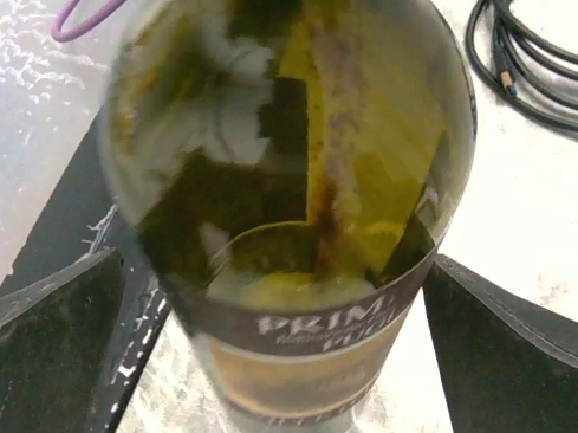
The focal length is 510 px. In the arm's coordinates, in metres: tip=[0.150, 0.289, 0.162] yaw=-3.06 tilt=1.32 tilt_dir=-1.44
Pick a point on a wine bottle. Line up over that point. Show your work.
Wine bottle: at (289, 130)
Spot straight below the gripper: (269, 266)
Offset right in the image ≈ 0.019 m
Offset up in the image ≈ -0.003 m
Image right, in the arm's axes = (cos(yaw), sin(yaw)) = (cos(-3.06), sin(-3.06)) = (-0.997, -0.082)
Image up, in the arm's axes = (-sin(yaw), cos(yaw)) = (0.082, -0.997)
Move = offset right × image right + offset up × image up = 0.019 × (-0.997, -0.082) + (-0.003) × (0.082, -0.997) = (-0.019, 0.001) m
Goal = tip + move = (0.150, 0.289) + (-0.019, 0.001) = (0.131, 0.290) m
Distance to move = √((-0.019)² + 0.001²) = 0.019 m
Already lined up (within 0.02 m)? 0.019 < 0.02, so yes
